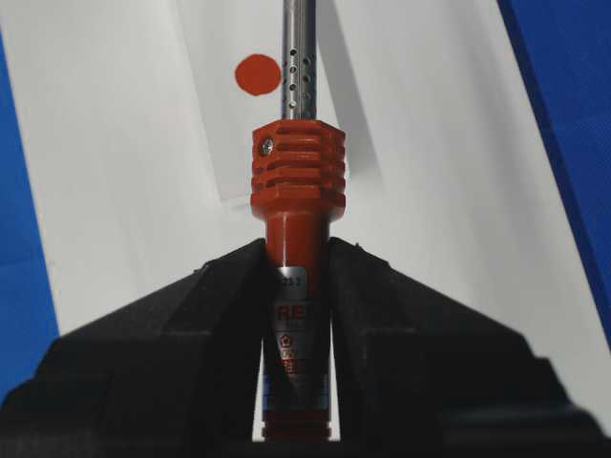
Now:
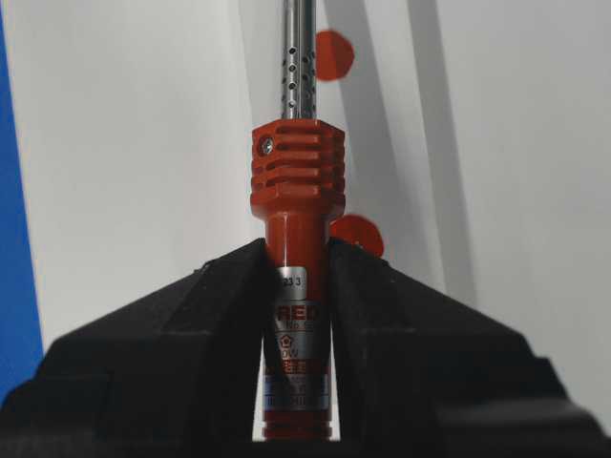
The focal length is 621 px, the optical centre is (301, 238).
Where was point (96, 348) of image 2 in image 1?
on the gripper
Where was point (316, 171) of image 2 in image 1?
moved
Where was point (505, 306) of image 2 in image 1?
[390, 127]
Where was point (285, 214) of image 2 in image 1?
moved
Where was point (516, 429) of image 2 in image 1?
on the gripper
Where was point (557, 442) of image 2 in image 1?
on the gripper
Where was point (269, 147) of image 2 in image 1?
on the gripper
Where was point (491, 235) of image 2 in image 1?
[373, 76]
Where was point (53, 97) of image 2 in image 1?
[32, 18]
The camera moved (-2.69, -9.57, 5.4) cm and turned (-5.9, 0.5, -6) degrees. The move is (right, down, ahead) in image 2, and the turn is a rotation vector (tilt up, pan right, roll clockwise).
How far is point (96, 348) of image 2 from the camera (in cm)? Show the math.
Same point in image 1: it moves with the camera, so can't triangulate
Depth by eye: about 7.7 cm
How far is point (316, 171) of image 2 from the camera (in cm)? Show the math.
Same point in image 1: it moved, so can't triangulate
Depth by eye: about 14.8 cm
